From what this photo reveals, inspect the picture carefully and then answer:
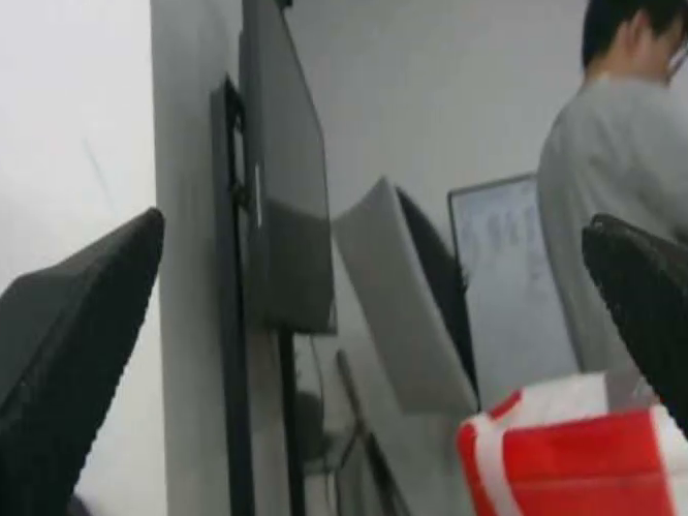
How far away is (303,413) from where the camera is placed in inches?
72.78

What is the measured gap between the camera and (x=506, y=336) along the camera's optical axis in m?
2.51

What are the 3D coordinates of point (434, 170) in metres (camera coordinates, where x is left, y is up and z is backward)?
(-0.537, 0.387, -2.938)

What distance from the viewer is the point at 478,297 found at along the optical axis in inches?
99.96

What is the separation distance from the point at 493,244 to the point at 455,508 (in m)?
1.09

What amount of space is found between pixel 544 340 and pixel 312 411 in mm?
1254

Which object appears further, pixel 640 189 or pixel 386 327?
pixel 386 327

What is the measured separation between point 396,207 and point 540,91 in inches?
65.73

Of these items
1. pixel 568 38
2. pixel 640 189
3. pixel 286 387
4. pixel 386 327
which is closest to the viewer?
pixel 640 189

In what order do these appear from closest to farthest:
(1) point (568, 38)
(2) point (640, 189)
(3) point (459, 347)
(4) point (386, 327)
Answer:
1. (2) point (640, 189)
2. (3) point (459, 347)
3. (4) point (386, 327)
4. (1) point (568, 38)

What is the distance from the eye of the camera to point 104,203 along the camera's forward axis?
0.94 metres

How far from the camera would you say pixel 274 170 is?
3.080 ft

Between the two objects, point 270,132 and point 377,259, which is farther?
point 377,259

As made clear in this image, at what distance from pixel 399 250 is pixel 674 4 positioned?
0.91 meters

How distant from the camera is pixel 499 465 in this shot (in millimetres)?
336

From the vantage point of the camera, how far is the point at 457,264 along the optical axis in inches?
74.97

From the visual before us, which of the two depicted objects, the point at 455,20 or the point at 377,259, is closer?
the point at 377,259

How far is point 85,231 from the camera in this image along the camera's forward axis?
37.17 inches

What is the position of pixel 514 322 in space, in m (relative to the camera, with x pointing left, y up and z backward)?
(-0.853, -0.235, -2.512)

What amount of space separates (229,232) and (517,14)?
251.0 centimetres

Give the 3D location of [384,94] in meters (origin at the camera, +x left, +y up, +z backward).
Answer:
(-0.258, 0.748, -3.042)

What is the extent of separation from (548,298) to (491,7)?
4.468 feet

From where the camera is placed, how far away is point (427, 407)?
189.8cm
